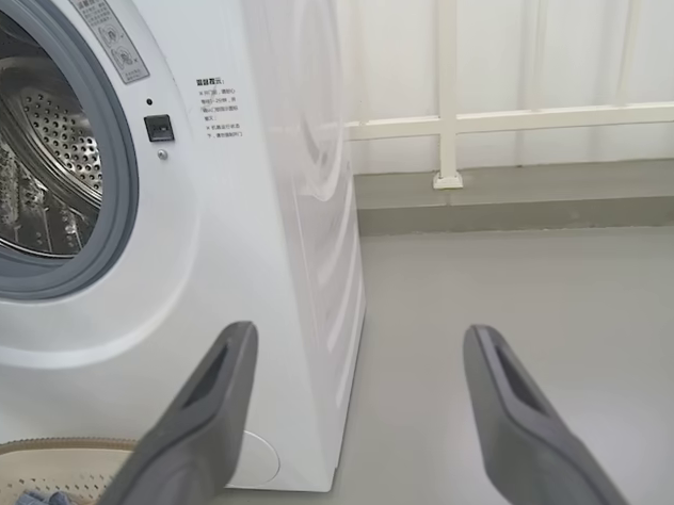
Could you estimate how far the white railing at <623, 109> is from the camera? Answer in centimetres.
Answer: The white railing at <623, 109> sits about 112.8 cm away.
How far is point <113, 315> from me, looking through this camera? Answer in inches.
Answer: Point <113, 315> sits about 21.0 in away.
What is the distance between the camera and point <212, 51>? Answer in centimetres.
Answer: 37.6 cm from the camera.
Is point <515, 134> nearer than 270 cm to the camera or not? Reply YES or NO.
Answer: YES
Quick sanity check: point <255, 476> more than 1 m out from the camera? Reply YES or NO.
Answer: NO
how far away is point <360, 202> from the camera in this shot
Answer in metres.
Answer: Depth: 1.213 m.
